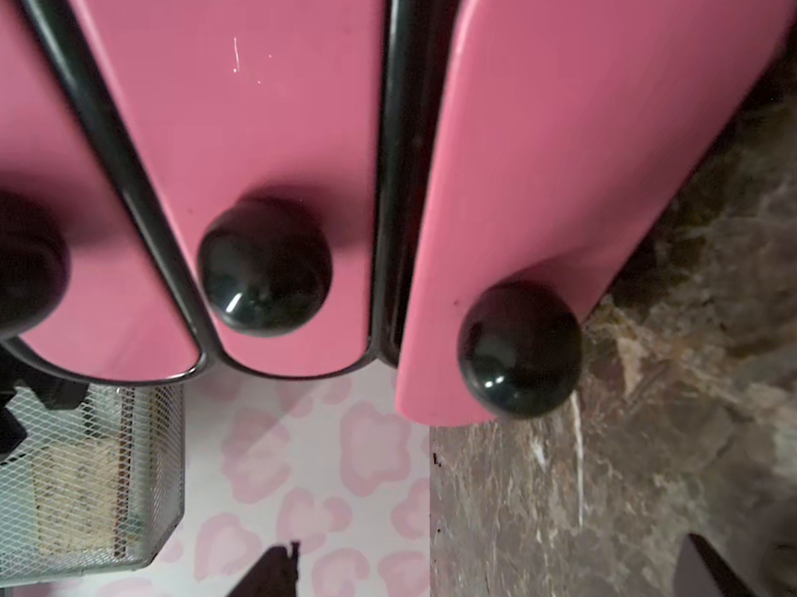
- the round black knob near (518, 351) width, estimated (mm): 28
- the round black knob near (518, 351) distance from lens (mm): 112
